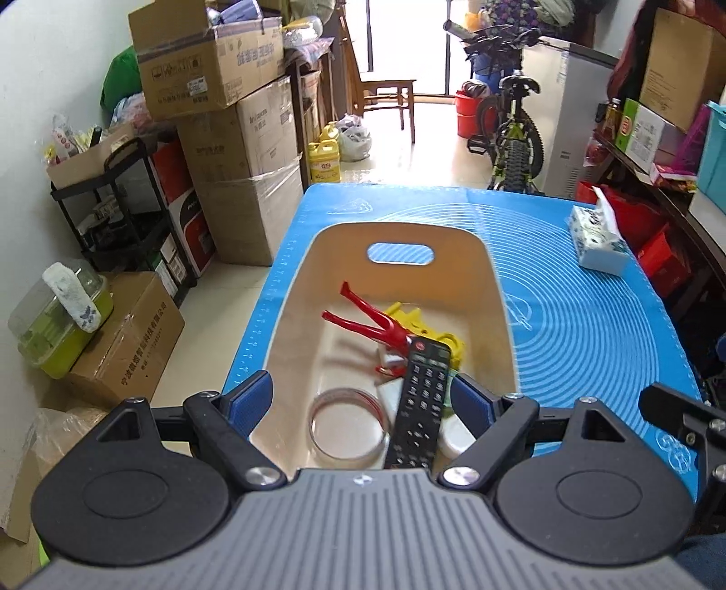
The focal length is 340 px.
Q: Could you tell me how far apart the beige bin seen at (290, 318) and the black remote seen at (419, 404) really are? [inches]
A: 5.8 in
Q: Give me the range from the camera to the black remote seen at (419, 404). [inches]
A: 12.0 in
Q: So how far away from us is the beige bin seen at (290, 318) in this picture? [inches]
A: 12.6 in
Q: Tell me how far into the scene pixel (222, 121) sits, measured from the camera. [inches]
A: 32.6 in
